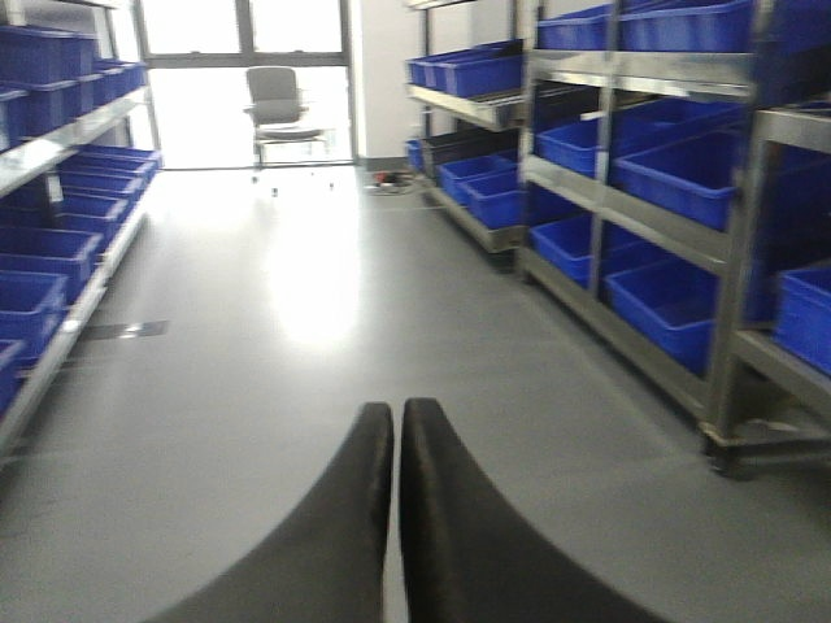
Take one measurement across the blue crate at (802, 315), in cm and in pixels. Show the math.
Actual size ≈ 19.3 cm
Opposite edges: (802, 269), (802, 358)
Size in pixels = 358 - 269 = 89 px
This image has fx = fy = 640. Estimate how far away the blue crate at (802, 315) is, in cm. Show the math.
Distance = focal length × actual size / size in pixels = 640 × 19.3 / 89 = 138.8 cm
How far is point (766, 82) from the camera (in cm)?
133.6
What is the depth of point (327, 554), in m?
0.07
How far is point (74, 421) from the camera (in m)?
1.89
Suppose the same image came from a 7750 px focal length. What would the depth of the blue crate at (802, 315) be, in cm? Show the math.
Distance = focal length × actual size / size in pixels = 7750 × 19.3 / 89 = 1680.6 cm
